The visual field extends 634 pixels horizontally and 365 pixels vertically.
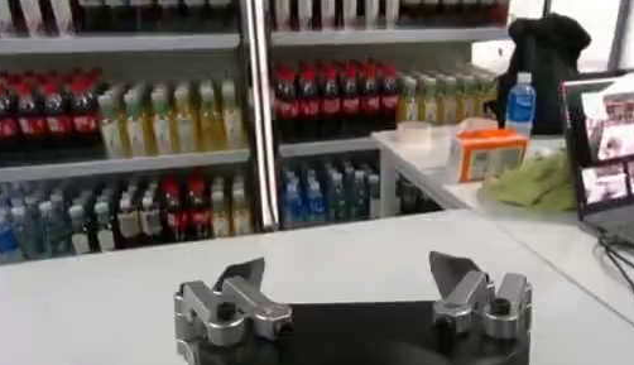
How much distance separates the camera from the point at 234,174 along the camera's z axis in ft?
5.186

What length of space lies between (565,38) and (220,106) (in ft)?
3.660

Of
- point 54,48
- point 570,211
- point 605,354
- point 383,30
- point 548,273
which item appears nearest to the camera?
point 605,354

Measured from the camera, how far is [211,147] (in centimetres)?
136.5

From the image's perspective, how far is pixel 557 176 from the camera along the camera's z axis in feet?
2.382

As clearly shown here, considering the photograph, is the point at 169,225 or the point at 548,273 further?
the point at 169,225

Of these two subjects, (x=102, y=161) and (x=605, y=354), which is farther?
(x=102, y=161)

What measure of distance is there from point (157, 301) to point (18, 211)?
3.465ft

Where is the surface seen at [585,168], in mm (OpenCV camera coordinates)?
(456, -23, 680)

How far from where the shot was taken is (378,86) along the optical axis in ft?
4.660

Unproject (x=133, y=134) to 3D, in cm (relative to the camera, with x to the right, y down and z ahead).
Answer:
(-56.1, -14.7, 130.6)

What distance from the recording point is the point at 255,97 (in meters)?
1.200

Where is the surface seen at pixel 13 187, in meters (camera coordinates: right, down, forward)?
(-1.042, 0.017, 1.482)

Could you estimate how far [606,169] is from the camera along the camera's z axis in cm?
69.2

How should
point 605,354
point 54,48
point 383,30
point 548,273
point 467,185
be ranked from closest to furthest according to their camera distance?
point 605,354 < point 548,273 < point 467,185 < point 54,48 < point 383,30

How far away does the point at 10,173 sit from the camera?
124.4 centimetres

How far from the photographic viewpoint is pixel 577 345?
1.379 feet

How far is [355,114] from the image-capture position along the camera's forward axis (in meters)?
1.424

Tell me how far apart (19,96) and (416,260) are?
48.80 inches

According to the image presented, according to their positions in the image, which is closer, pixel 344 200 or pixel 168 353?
pixel 168 353

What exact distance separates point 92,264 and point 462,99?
4.193 ft

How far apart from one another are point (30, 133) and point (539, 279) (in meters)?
1.357

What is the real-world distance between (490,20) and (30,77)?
1542 millimetres
